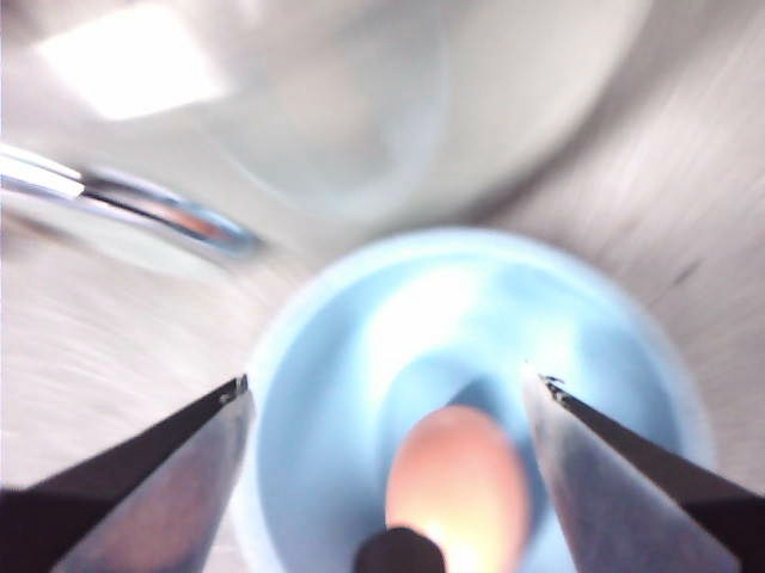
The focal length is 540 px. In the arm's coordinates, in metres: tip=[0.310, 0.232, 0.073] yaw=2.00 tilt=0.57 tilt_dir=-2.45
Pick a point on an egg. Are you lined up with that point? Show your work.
Egg: at (461, 484)
Where the gripper would land: (414, 387)
Offset right in the image ≈ 0.016 m
Offset up in the image ≈ -0.027 m
Image right, in the arm's axes = (cos(yaw), sin(yaw)) = (cos(2.00), sin(2.00)) = (-0.416, 0.909)
Image up, in the arm's axes = (-sin(yaw), cos(yaw)) = (-0.909, -0.416)
Move = offset right · image right + offset up · image up = 0.016 · (-0.416, 0.909) + (-0.027) · (-0.909, -0.416) = (0.018, 0.026) m
Goal = tip + move = (0.310, 0.232) + (0.018, 0.026) = (0.328, 0.258) m
Distance to move = √(0.018² + 0.026²) = 0.032 m
Lined up (within 0.02 m)? 0.032 ≥ 0.02, so no
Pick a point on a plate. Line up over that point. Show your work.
Plate: at (359, 358)
Where the gripper would land: (414, 387)
Offset right in the image ≈ -0.017 m
Offset up in the image ≈ 0.009 m
Image right, in the arm's axes = (cos(yaw), sin(yaw)) = (cos(2.00), sin(2.00)) = (-0.416, 0.909)
Image up, in the arm's axes = (-sin(yaw), cos(yaw)) = (-0.909, -0.416)
Move = offset right · image right + offset up · image up = -0.017 · (-0.416, 0.909) + 0.009 · (-0.909, -0.416) = (-0.001, -0.019) m
Goal = tip + move = (0.310, 0.232) + (-0.001, -0.019) = (0.309, 0.213) m
Distance to move = √((-0.001)² + (-0.019)²) = 0.019 m
Lined up already (within 0.02 m)? 0.019 < 0.02, so yes
